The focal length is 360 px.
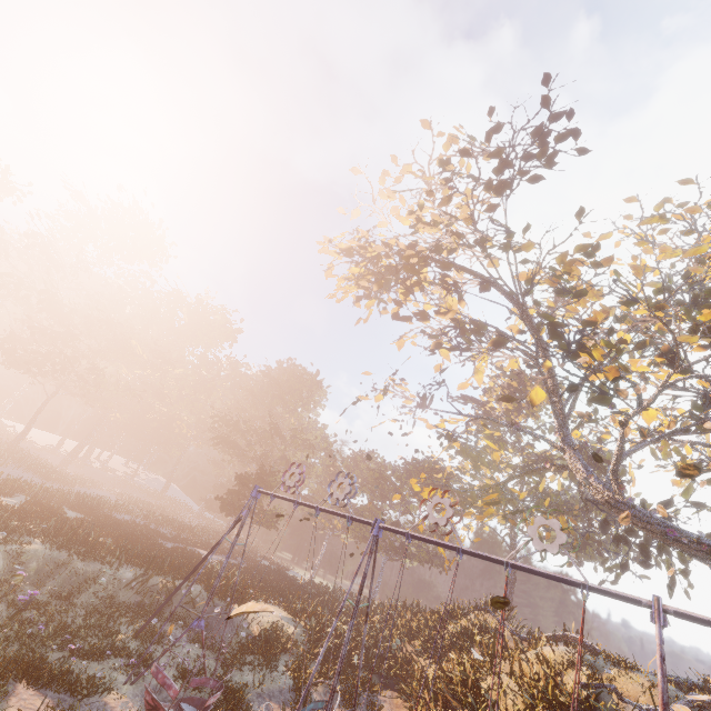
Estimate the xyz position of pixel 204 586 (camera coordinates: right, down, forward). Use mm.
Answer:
(-7781, 11915, 18375)

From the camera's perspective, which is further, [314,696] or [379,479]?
[379,479]

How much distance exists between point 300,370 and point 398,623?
129ft

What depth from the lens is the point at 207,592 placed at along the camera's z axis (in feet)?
61.9

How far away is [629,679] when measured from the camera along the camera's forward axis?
42.3ft

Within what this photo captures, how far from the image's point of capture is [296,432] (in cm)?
4809

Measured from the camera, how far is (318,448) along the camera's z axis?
56406mm

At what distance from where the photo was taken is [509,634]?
19719 millimetres

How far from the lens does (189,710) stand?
9883 millimetres

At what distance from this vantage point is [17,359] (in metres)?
45.5

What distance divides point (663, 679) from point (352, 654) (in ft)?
59.8

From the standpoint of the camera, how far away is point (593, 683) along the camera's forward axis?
10938mm

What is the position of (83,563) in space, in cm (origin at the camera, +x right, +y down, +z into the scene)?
(-1214, 931, 1589)

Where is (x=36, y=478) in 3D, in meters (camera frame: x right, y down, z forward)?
(-35.24, 13.54, 39.22)

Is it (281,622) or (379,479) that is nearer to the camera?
(281,622)

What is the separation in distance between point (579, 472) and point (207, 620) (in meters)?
19.1

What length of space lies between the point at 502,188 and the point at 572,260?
451 centimetres

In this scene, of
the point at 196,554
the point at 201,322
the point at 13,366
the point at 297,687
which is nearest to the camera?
the point at 297,687

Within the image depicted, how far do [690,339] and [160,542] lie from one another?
35526 mm

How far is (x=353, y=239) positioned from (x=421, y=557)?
41.1 m

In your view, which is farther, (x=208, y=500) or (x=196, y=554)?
(x=208, y=500)

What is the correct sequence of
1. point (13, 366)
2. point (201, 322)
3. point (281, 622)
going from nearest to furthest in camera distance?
point (281, 622)
point (13, 366)
point (201, 322)

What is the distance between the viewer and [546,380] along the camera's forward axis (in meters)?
19.1
